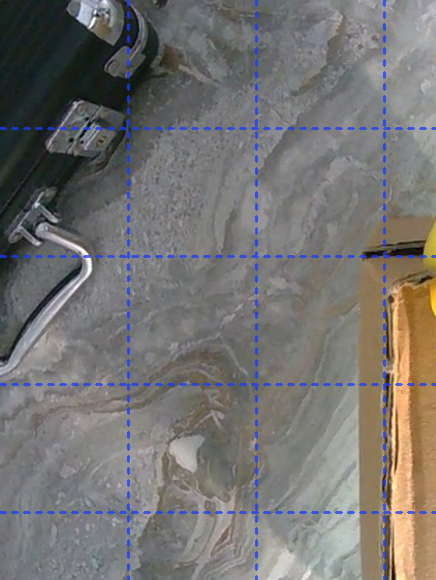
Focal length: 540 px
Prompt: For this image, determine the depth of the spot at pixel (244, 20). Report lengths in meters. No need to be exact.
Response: Close to 0.25 meters.

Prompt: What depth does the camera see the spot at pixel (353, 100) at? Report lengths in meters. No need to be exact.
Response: 0.24 meters or so.

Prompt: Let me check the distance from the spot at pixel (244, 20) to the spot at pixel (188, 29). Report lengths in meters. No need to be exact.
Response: Around 0.03 meters, point to point.

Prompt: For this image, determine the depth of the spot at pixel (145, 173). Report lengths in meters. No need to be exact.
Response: I'd estimate 0.27 meters.

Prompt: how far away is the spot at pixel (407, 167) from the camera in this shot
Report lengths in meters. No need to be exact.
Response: Looks like 0.24 meters.

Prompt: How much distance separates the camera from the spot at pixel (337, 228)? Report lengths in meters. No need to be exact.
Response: 0.25 meters from the camera.

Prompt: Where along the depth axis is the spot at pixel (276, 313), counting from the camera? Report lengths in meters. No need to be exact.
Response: I'd estimate 0.26 meters.

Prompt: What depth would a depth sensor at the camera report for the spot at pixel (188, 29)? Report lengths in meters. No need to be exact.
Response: That's 0.25 meters.

